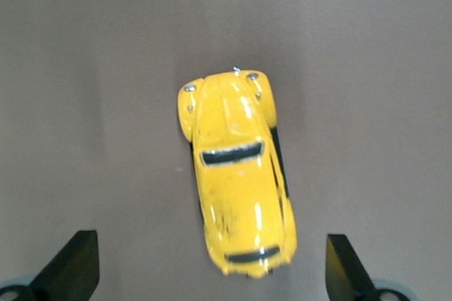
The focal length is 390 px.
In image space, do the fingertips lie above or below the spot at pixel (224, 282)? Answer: above
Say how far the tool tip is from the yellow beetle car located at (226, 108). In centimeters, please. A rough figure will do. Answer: 6
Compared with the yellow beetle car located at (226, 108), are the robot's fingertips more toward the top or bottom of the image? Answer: bottom
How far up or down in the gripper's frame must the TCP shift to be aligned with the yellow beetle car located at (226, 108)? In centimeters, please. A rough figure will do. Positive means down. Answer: -5
